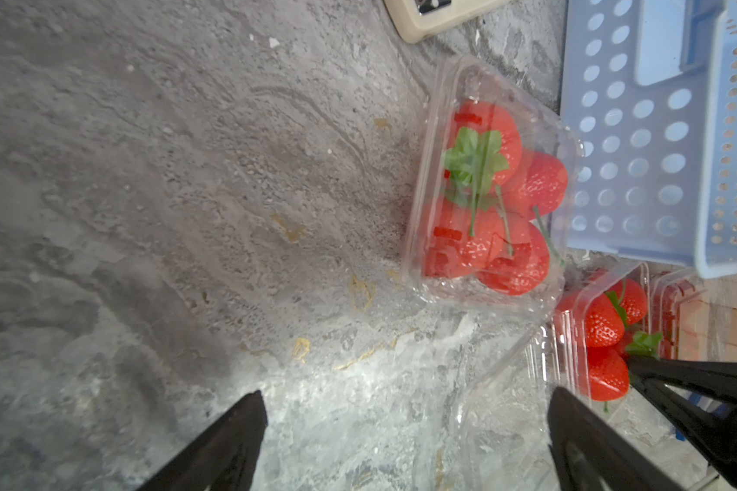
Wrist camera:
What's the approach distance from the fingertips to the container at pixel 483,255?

4.8 cm

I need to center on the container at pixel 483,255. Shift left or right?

right

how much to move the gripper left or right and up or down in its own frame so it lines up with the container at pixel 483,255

3.4 cm right, 2.4 cm up

